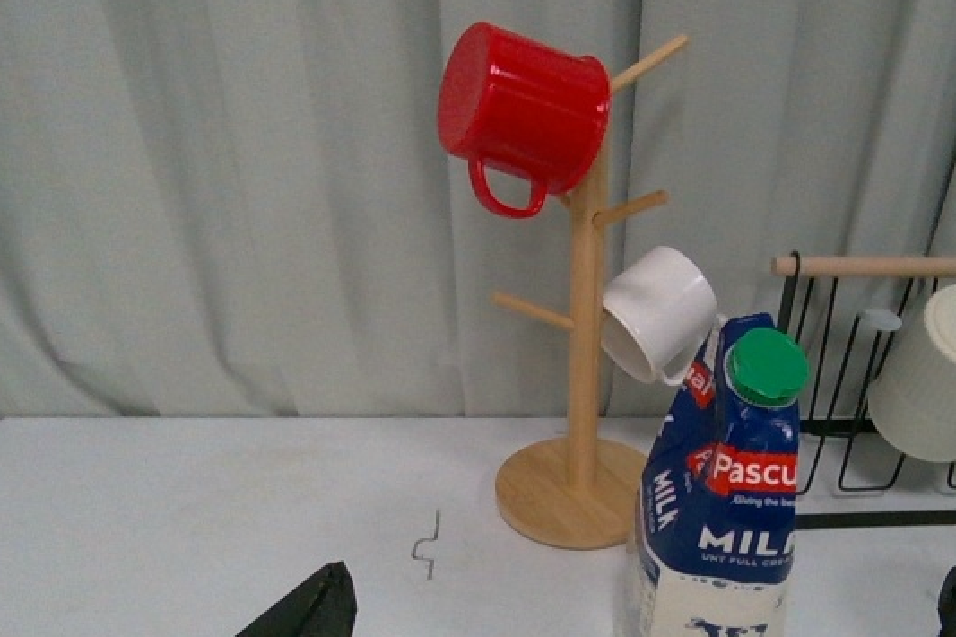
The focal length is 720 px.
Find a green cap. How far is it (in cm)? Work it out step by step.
Position in the image: (766, 359)
Endpoints: (738, 339), (795, 396)
Size in pixels = sqrt((795 - 738)^2 + (396 - 339)^2) = 81 px
Actual size ≈ 3.1 cm
Depth = focal length * actual size / size in pixels = 720 * 3.1 / 81 = 27.6 cm
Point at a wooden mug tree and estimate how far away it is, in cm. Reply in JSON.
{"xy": [565, 490], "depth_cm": 51.7}
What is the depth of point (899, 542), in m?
0.499
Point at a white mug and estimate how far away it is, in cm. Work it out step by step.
Position in the image: (659, 302)
Endpoints: (624, 370), (686, 259)
Size in pixels = sqrt((686 - 624)^2 + (370 - 259)^2) = 127 px
Actual size ≈ 8.7 cm
Depth = focal length * actual size / size in pixels = 720 * 8.7 / 127 = 49.3 cm
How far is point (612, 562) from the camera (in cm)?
47.7
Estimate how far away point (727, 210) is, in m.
0.508
